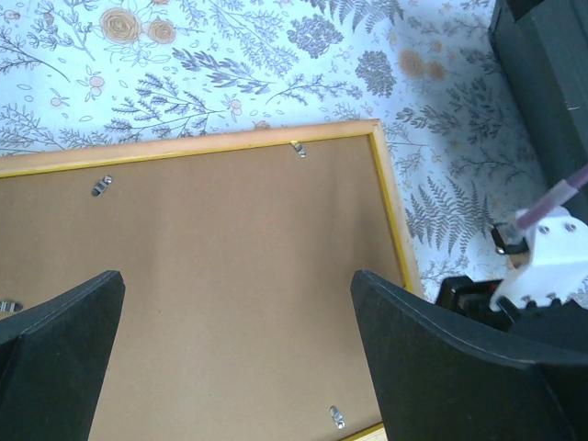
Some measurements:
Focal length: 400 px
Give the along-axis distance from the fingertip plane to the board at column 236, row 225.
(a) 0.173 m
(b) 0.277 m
a
